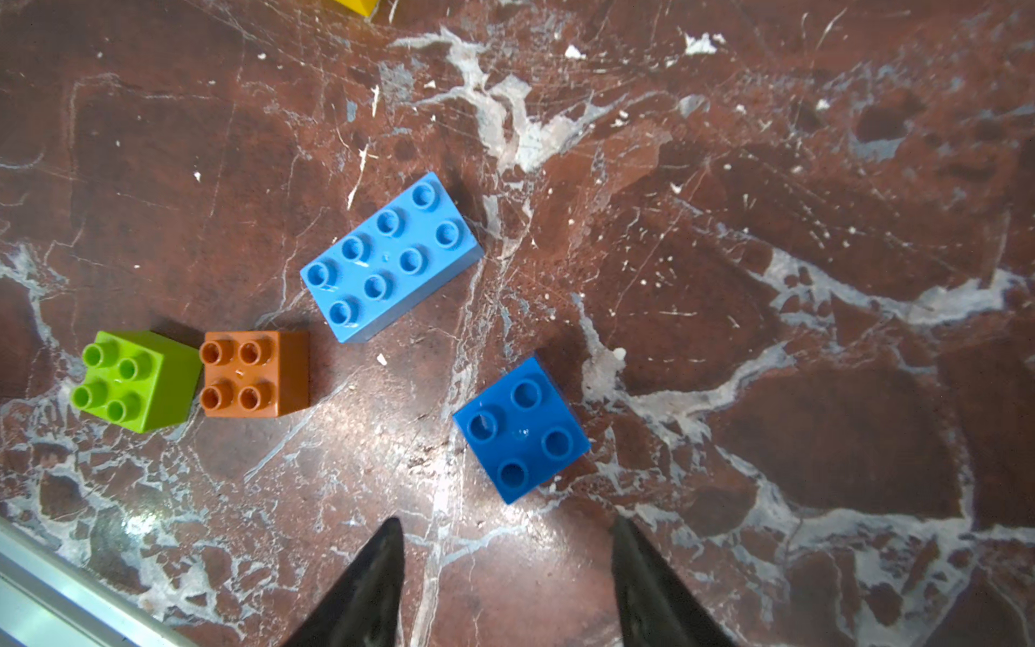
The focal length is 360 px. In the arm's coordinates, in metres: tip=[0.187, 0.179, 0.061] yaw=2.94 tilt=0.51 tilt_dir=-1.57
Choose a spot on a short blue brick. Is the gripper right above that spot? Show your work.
Short blue brick: pixel (523, 432)
Going straight down, the gripper lands at: (514, 503)
Gap right in the picture: about 0.003 m
Gap up in the picture: about 0.020 m
Picture right, in the arm's axes = (cos(yaw), sin(yaw)) = (cos(2.94), sin(2.94)) = (-0.980, 0.200)
Picture up, in the arm's axes = (-sin(yaw), cos(yaw)) = (-0.200, -0.980)
Move = gap right * picture right + gap up * picture up = 0.003 * (-0.980, 0.200) + 0.020 * (-0.200, -0.980) = (-0.007, -0.019) m
New position = tip + move = (0.187, 0.179) + (-0.007, -0.019) = (0.180, 0.160) m
Distance to move = sqrt((-0.007)^2 + (-0.019)^2) = 0.02025 m
Lined up (within 0.02 m)? 0.02025 >= 0.02, so no
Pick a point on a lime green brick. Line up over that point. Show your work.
Lime green brick: pixel (138, 387)
Going straight down, the gripper lands at: (514, 503)
Gap right in the picture: about -0.157 m
Gap up in the picture: about 0.028 m
Picture right, in the arm's axes = (cos(yaw), sin(yaw)) = (cos(2.94), sin(2.94)) = (-0.980, 0.200)
Picture up, in the arm's axes = (-sin(yaw), cos(yaw)) = (-0.200, -0.980)
Move = gap right * picture right + gap up * picture up = -0.157 * (-0.980, 0.200) + 0.028 * (-0.200, -0.980) = (0.148, -0.059) m
New position = tip + move = (0.187, 0.179) + (0.148, -0.059) = (0.335, 0.120) m
Distance to move = sqrt(0.148^2 + (-0.059)^2) = 0.159 m
Lined up already (within 0.02 m)? 0.159 >= 0.02, so no
